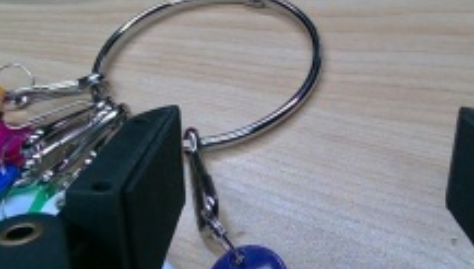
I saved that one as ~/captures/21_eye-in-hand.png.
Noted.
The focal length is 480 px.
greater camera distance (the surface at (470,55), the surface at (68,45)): The surface at (68,45).
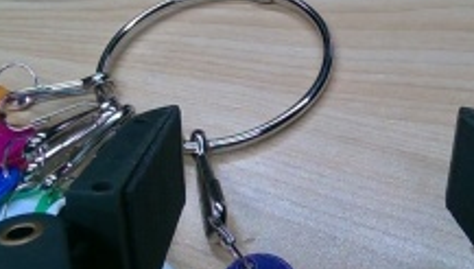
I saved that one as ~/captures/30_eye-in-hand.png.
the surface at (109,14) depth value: 21.4 cm.
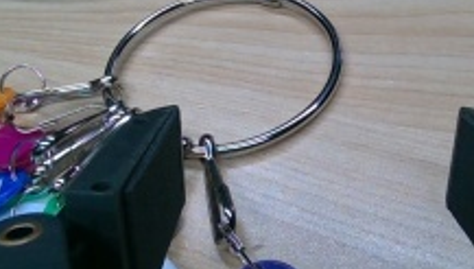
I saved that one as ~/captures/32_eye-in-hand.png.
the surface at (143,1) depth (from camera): 21.8 cm.
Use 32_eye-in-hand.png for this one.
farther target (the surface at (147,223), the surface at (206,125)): The surface at (206,125).
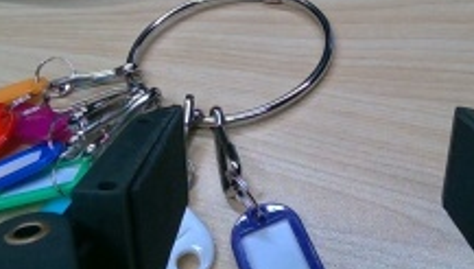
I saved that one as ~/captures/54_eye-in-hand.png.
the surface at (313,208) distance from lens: 14.4 cm.
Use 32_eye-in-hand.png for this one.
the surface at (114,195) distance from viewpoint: 6.8 cm.
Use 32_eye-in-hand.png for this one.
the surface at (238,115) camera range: 16.1 cm.
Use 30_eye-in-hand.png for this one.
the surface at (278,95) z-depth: 16.2 cm.
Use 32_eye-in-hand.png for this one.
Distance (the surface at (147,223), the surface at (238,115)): 8.7 cm.
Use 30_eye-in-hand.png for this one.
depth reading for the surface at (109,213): 6.8 cm.
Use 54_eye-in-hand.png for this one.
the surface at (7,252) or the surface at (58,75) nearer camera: The surface at (7,252).
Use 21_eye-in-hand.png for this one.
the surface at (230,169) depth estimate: 15.0 cm.
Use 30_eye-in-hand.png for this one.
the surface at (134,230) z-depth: 7.1 cm.
